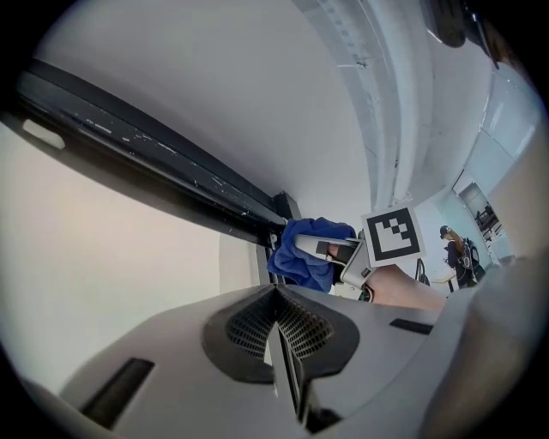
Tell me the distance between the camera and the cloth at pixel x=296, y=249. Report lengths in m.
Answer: 0.226 m
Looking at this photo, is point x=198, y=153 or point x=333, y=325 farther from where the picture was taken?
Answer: Point x=198, y=153
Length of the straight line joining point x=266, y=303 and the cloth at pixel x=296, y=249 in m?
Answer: 0.144 m
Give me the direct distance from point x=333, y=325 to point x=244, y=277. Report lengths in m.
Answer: 0.246 m
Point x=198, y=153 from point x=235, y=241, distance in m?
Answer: 0.199 m
